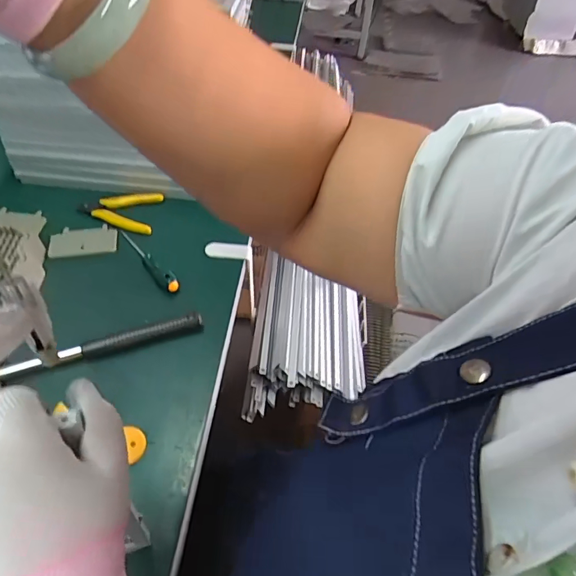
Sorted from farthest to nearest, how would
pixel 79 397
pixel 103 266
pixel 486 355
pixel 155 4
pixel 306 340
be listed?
pixel 306 340
pixel 103 266
pixel 79 397
pixel 486 355
pixel 155 4

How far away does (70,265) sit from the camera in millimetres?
567

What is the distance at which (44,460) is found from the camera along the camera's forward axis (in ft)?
0.713

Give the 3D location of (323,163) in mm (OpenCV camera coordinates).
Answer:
(22, -76, 268)

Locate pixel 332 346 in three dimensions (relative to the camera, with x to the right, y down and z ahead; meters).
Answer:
(0.065, 0.085, 0.636)

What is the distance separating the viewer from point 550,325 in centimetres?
19.8

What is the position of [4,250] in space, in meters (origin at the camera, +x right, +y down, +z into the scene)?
(-0.336, -0.045, 0.521)

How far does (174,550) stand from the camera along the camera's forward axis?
0.401m

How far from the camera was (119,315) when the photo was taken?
0.541m

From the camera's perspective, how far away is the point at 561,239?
7.77 inches

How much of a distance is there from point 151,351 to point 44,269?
0.186m

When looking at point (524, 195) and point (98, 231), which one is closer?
point (524, 195)

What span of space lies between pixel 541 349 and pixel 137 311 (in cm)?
45.9

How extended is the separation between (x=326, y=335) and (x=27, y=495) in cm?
46.2

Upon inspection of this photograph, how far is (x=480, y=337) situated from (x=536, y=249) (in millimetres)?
53

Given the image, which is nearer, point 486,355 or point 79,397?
point 486,355

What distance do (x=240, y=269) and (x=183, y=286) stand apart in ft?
0.250

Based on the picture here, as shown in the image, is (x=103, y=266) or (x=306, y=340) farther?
(x=306, y=340)

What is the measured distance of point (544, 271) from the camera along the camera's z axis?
200 mm

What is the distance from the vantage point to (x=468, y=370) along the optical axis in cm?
21.9

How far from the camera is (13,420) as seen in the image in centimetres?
21.8

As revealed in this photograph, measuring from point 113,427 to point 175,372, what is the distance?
0.260 m

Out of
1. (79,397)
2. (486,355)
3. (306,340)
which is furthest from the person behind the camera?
(306,340)
